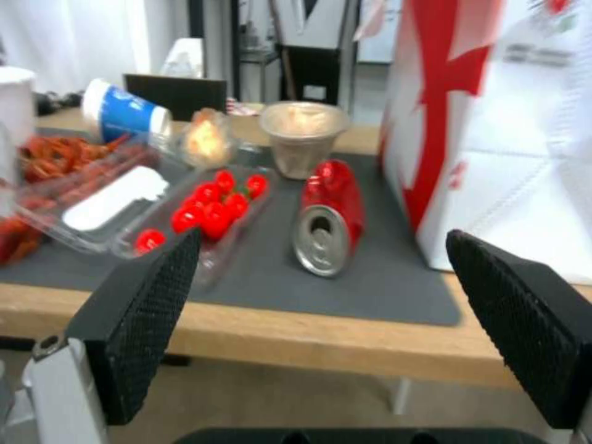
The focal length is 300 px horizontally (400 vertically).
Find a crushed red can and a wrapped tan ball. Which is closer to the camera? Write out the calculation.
Crushed red can: pixel (328, 216), depth ≈ 27.5 cm
Wrapped tan ball: pixel (205, 139), depth ≈ 47.9 cm
Depths: 27.5 < 47.9
Closer to the camera: crushed red can
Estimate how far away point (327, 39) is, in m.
2.538
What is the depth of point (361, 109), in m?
2.737
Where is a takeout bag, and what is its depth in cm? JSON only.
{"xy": [500, 124], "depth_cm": 25.8}
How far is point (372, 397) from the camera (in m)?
1.184
